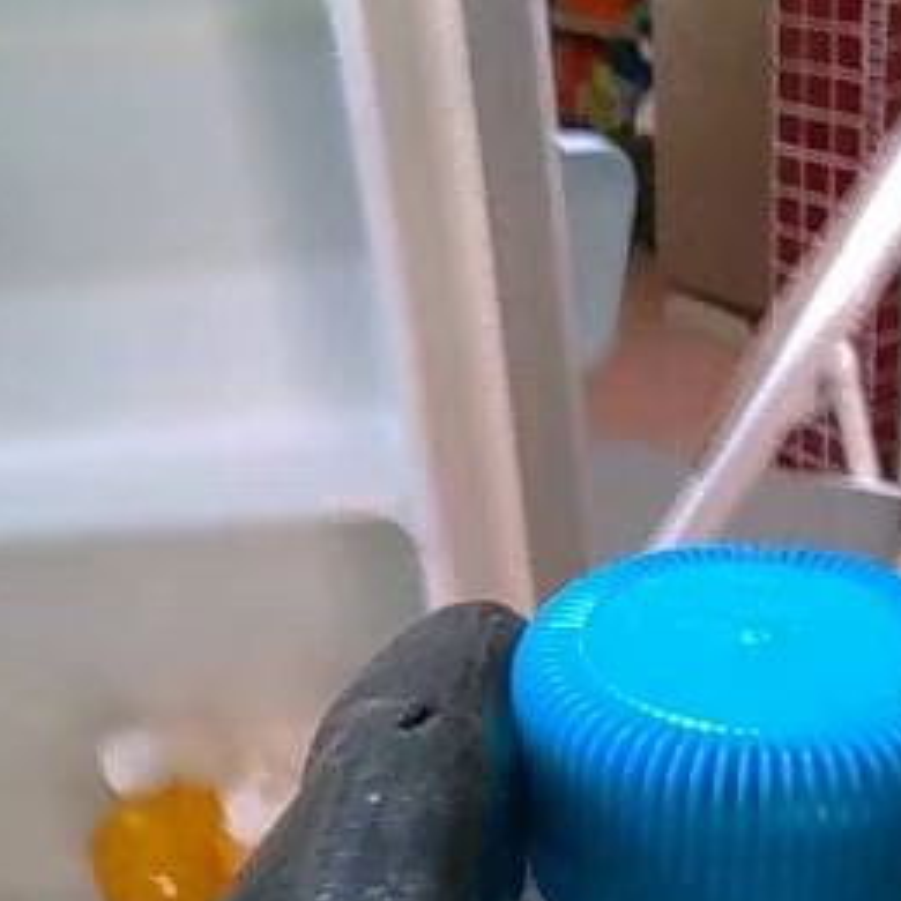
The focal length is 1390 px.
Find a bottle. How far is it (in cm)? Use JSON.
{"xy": [157, 857], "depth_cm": 65.6}
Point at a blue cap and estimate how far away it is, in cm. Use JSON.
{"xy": [753, 725], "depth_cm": 7.8}
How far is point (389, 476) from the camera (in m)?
0.554
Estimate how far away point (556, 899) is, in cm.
8.4
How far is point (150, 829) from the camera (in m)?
0.653
